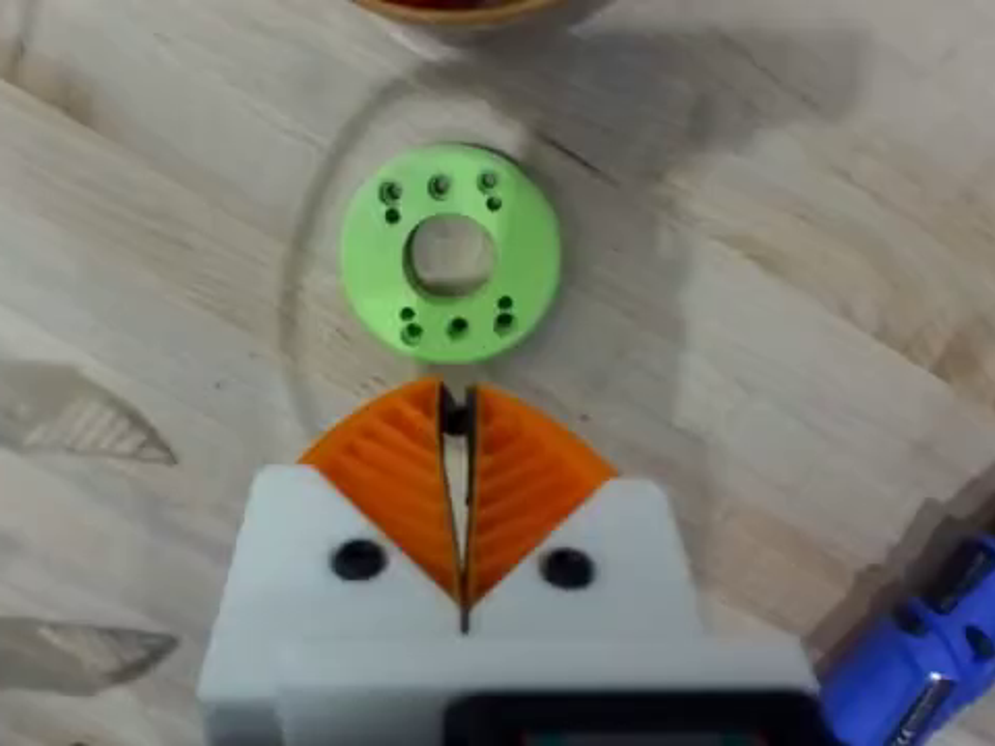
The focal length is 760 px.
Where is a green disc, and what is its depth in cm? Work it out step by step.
Pixel: (446, 179)
Endpoints: (343, 253), (560, 253)
Apparent span = 560 - 343 = 217 px
Actual span ≈ 8.6 cm
Distance = focal length · actual span / apparent span = 760 · 8.6 / 217 = 30.1 cm
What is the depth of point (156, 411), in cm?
34.7
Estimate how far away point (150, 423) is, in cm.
34.9
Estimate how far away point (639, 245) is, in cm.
31.5
